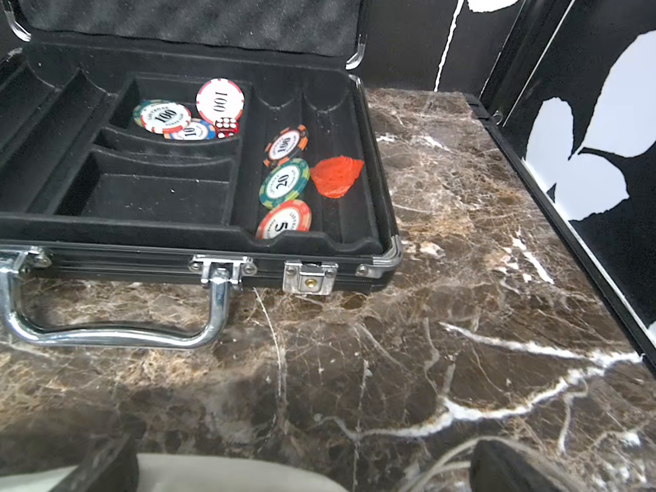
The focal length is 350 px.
What's the depth of the case at pixel [131, 260] in this frame (metres)? Return JSON. Answer: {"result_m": 0.17}
Depth to the surface at [642, 167], please. Measure in metres. Return JSON. Answer: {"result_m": 0.31}
How far off is the surface at [354, 116] from whoever took this picture (metres)? Return JSON. Answer: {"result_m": 0.29}
Depth-wise, how much farther is the surface at [625, 218] than the surface at [222, 341] (metres)? Return JSON. Answer: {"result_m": 0.14}
